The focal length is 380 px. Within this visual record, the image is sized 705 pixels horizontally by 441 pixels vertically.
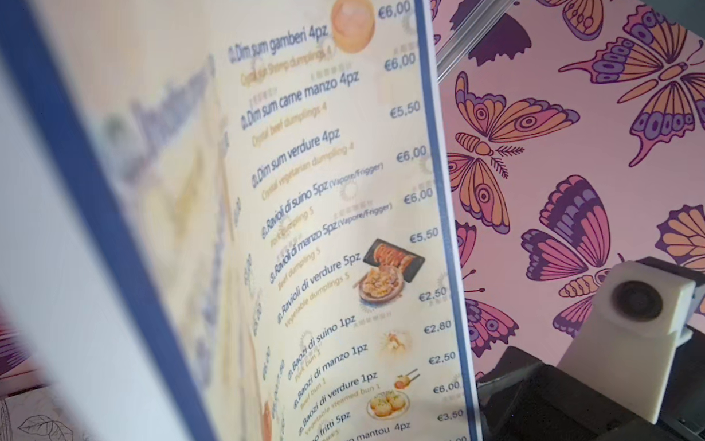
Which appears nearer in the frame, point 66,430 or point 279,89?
point 279,89

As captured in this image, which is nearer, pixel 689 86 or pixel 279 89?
pixel 279 89

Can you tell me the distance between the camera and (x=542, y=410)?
0.265 metres

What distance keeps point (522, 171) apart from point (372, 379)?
25.82 inches

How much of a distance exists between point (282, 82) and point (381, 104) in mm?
46

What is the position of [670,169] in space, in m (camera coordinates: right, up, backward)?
(0.469, 0.066, -0.727)

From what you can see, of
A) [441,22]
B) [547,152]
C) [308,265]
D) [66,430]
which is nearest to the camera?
[308,265]

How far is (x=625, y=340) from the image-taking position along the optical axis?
26.1cm

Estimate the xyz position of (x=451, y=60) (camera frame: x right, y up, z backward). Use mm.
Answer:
(167, 269, -790)

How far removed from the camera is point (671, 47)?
0.750 meters

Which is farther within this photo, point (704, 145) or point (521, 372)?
point (704, 145)

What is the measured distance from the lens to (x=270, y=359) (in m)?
0.123

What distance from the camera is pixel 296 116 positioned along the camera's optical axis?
0.128 m

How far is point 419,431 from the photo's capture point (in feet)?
0.676

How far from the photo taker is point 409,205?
0.587ft

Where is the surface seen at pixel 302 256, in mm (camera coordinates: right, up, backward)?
(-19, -12, -140)

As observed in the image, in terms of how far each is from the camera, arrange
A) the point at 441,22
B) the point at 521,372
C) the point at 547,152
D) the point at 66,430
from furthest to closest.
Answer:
the point at 547,152 > the point at 441,22 > the point at 66,430 > the point at 521,372

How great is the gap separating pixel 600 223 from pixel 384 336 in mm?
663

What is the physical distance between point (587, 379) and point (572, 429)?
34 millimetres

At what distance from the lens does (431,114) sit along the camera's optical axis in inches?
7.04

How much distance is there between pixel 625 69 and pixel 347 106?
0.769 meters

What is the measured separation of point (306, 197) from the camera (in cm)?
13.7

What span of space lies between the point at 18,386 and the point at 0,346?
73 mm
